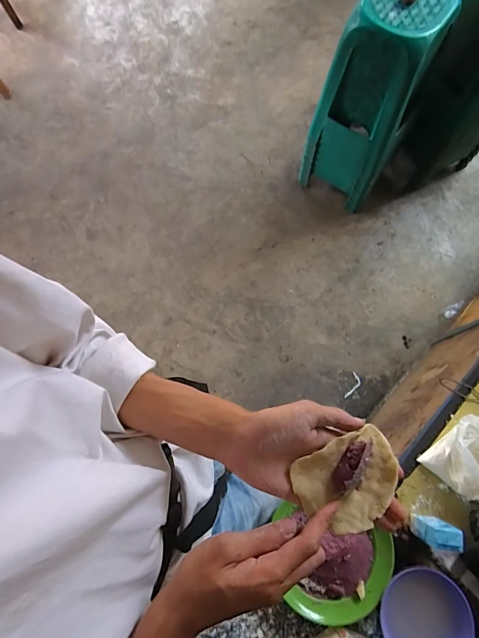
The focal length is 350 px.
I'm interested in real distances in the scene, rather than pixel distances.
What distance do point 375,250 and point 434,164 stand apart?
455 mm

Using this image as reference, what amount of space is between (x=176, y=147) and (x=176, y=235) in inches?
20.11

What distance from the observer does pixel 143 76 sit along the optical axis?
2.01 meters

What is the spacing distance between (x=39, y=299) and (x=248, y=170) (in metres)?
1.67

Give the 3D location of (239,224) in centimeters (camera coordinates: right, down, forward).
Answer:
(0.3, -46.3, 170.0)

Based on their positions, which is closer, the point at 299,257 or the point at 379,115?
the point at 379,115

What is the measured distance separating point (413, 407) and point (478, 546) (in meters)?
0.41

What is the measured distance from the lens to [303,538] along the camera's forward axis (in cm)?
29.7

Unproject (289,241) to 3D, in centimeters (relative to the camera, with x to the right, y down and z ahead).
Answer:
(24.4, -37.4, 167.1)

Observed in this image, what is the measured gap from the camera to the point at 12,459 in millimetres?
229

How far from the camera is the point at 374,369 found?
4.852ft

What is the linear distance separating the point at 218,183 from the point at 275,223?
371mm

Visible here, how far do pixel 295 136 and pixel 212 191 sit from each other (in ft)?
1.67

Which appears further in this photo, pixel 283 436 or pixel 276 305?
pixel 276 305

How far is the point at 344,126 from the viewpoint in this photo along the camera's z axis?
130.8 cm

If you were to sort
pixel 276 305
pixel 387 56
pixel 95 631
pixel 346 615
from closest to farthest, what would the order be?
1. pixel 95 631
2. pixel 346 615
3. pixel 387 56
4. pixel 276 305

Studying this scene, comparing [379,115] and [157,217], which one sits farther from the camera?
[157,217]

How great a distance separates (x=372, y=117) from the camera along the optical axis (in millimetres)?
1212

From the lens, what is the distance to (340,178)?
152.7 cm

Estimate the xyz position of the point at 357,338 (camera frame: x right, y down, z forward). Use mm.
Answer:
(519, 84, 1500)

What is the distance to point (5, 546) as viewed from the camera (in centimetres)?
19.4

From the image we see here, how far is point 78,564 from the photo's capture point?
0.860 feet

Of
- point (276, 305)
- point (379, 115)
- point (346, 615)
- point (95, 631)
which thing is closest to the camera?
point (95, 631)
